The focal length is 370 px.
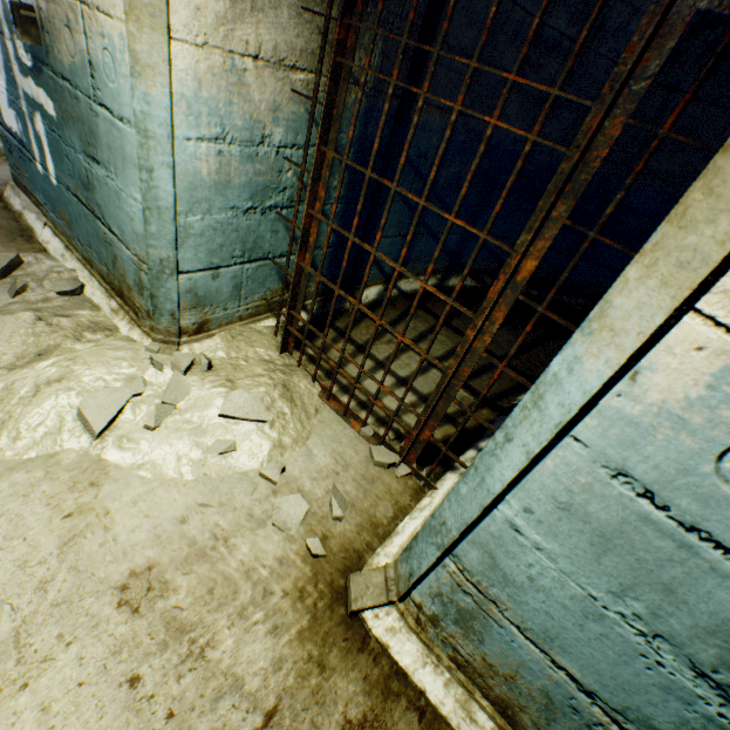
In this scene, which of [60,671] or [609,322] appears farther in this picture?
[60,671]

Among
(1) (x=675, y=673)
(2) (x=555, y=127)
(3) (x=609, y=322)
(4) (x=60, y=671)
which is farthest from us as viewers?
(2) (x=555, y=127)

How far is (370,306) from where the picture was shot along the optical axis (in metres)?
3.50

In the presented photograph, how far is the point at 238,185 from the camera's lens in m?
1.91

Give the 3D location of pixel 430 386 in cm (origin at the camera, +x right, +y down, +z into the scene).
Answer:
(50, 16, 287)

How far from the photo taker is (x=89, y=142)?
186cm

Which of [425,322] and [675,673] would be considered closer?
[675,673]

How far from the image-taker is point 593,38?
3.04 metres

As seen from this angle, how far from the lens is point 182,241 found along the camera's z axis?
1.88m

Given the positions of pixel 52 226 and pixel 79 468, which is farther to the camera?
pixel 52 226

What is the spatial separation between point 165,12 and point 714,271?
5.93 feet

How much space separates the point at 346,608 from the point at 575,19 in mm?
4242

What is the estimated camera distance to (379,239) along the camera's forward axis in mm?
1724

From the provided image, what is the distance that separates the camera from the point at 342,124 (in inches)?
85.3

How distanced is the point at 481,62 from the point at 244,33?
6.38ft

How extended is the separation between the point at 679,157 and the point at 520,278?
154 inches

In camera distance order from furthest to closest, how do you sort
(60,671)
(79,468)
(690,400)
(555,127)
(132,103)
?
(555,127)
(79,468)
(132,103)
(60,671)
(690,400)

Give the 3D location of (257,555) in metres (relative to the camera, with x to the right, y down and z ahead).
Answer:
(-0.47, 0.84, 1.65)

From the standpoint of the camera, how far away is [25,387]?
5.90ft

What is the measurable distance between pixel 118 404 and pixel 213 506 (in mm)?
682

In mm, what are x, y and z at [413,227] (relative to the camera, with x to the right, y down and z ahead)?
(204, -583, 1589)

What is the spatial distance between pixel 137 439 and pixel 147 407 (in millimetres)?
180

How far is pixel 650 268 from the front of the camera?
68 cm
